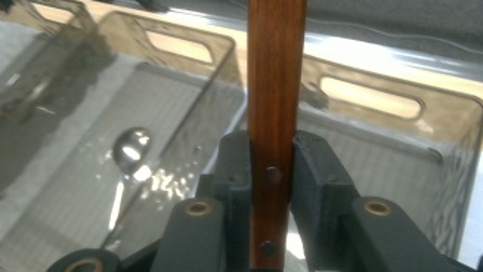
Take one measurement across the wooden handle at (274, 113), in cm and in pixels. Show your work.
Physical span ≈ 1.2 cm
Endpoints: (248, 113), (296, 113)
Span in pixels = 296 − 248 = 48 px
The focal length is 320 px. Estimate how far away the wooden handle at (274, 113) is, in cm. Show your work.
Depth = focal length × physical span / span in pixels = 320 × 1.2 / 48 = 8.0 cm
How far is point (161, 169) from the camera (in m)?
0.238
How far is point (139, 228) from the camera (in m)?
0.237
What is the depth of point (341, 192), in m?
0.070
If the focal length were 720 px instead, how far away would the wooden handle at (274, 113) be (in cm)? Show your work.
Depth = focal length × physical span / span in pixels = 720 × 1.2 / 48 = 18.0 cm
